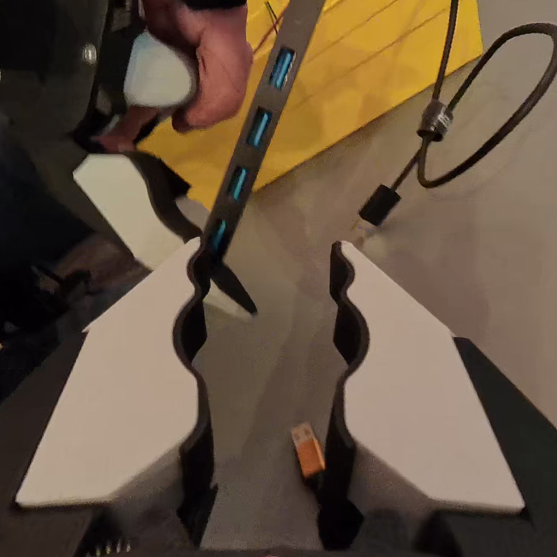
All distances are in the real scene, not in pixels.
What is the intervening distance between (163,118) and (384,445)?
23.9cm

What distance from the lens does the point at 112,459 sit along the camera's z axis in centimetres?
6.6

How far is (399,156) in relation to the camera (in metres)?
0.333

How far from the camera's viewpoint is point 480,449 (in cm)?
7.0

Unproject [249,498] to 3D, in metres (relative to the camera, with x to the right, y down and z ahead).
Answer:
(-0.015, 0.118, 0.230)

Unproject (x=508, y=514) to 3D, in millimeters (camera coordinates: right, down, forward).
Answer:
(32, 33, 61)

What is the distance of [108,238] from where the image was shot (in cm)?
18.3

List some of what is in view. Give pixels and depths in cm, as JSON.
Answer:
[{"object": "yellow bin", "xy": [398, 20], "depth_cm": 31.9}, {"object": "hub", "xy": [257, 127], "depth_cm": 15.1}]

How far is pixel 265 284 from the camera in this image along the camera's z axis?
1.077ft

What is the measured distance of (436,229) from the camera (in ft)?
0.895

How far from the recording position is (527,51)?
32.6 centimetres

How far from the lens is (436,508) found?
6.2 cm
